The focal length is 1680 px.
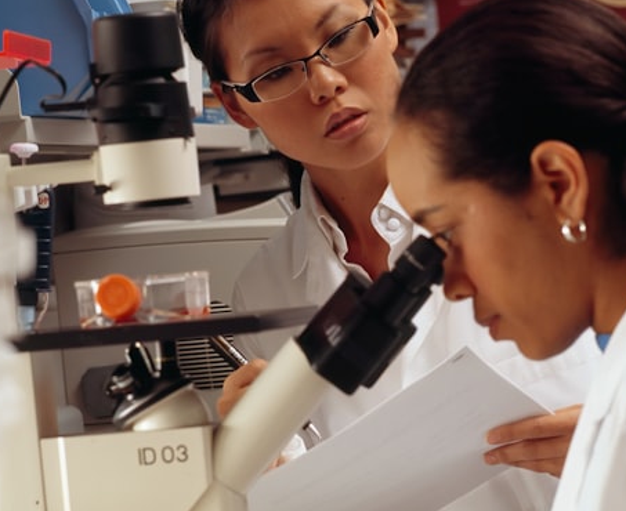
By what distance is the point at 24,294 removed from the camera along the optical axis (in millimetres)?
2039

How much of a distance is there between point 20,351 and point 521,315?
484 mm

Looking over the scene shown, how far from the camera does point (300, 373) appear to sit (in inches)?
62.7

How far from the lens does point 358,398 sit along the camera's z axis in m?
2.57

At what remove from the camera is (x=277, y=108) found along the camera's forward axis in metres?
2.51

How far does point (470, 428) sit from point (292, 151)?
2.61ft

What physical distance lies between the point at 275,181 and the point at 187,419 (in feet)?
6.49

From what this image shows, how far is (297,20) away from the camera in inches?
96.8

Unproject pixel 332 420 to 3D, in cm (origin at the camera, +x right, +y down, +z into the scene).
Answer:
(3, 25, 255)

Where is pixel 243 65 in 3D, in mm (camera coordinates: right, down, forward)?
(-103, -283, 2505)

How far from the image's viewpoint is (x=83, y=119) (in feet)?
8.89

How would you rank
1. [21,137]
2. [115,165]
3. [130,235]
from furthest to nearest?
[130,235] > [21,137] > [115,165]

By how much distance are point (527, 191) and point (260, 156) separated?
2.08 meters

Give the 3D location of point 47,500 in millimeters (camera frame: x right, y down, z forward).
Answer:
(-261, 242, 1647)

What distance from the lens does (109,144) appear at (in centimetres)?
148

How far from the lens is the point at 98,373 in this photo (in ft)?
7.16

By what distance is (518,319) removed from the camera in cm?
163

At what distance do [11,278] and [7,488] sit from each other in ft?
2.13

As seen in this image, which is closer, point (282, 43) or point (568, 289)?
point (568, 289)

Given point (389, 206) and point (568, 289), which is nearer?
point (568, 289)

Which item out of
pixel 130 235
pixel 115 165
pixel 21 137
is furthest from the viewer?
pixel 130 235

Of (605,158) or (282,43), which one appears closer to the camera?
(605,158)

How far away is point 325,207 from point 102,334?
1247 mm
